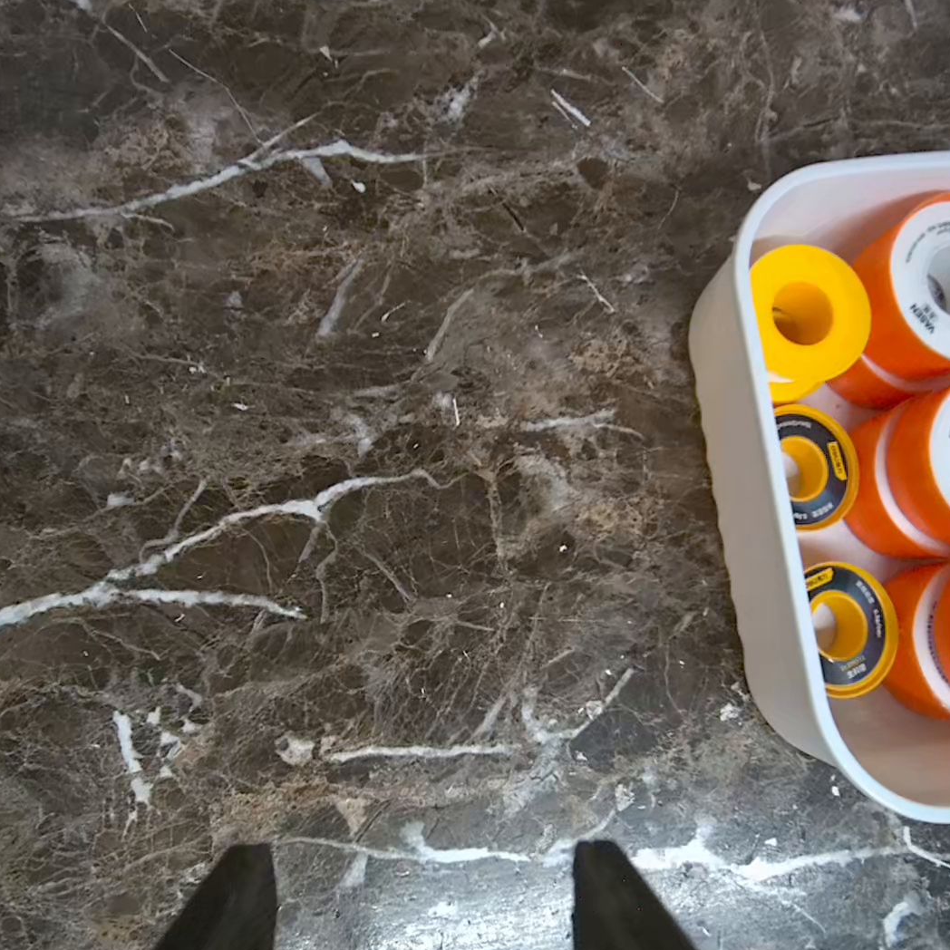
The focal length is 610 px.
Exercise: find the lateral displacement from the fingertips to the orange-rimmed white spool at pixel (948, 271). 24.0 centimetres right.
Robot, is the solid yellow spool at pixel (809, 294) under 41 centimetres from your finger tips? Yes.
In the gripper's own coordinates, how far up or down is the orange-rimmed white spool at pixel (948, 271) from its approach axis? 6.0 centimetres up.
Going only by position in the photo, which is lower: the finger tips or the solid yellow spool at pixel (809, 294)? The finger tips.
